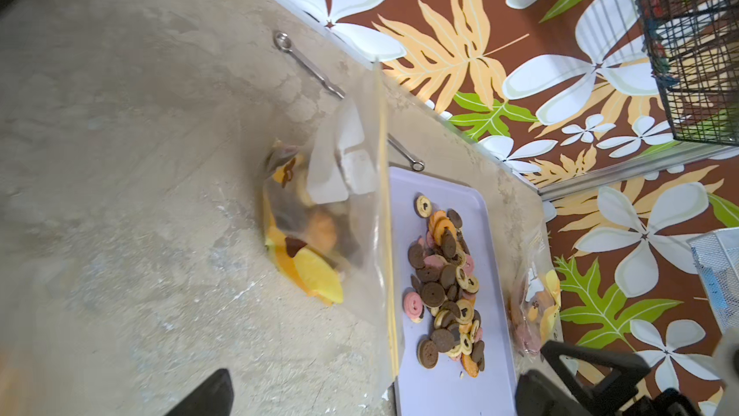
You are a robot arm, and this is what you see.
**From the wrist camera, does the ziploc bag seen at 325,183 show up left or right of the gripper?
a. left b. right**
a

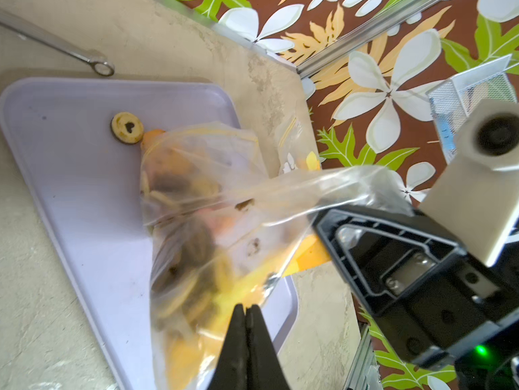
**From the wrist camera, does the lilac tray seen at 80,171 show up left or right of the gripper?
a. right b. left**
b

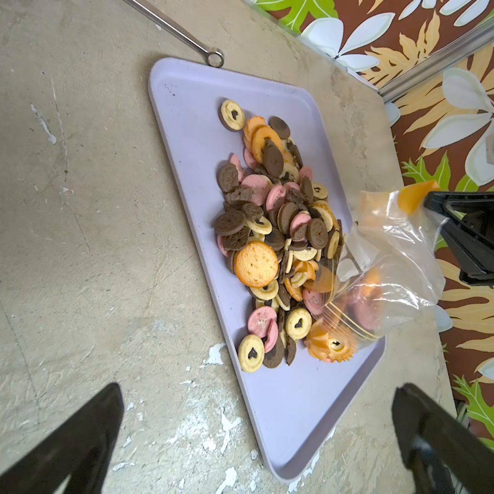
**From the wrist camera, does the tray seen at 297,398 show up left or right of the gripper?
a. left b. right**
b

